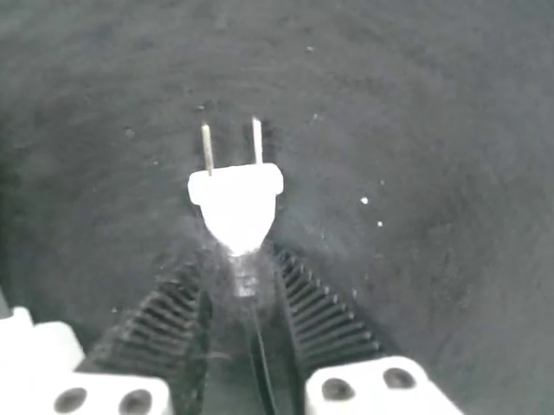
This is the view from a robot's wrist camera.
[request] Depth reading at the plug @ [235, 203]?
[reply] 10.2 centimetres.
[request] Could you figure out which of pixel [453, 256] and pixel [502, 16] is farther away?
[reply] Pixel [453, 256].
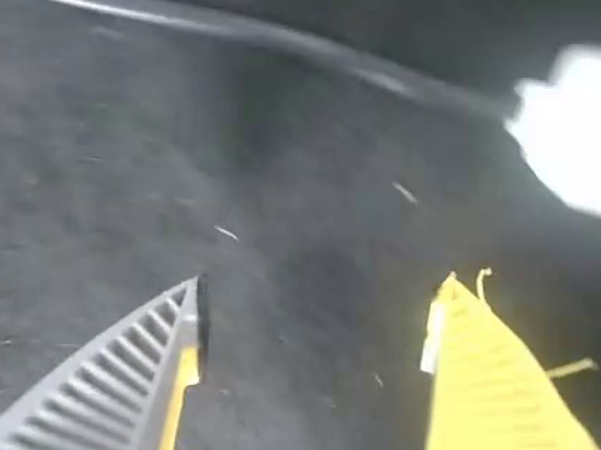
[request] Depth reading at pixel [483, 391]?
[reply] 9.7 centimetres.
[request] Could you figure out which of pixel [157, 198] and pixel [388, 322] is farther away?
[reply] Pixel [388, 322].
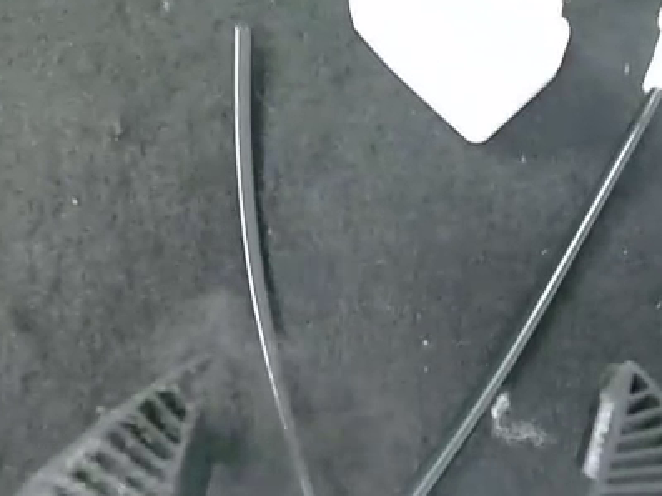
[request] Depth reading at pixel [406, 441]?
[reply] 17.6 centimetres.
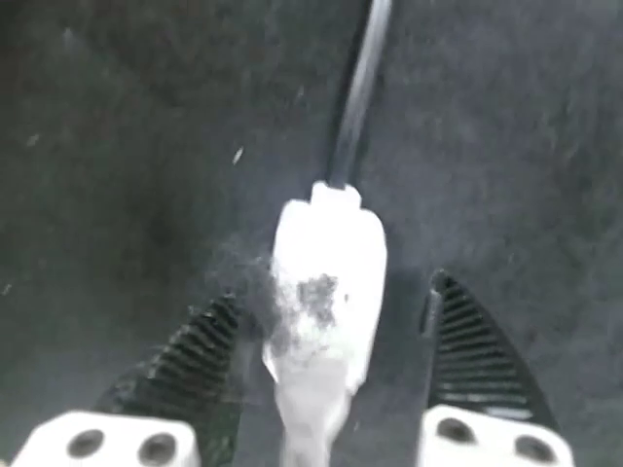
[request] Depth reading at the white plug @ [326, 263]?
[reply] 12.2 centimetres.
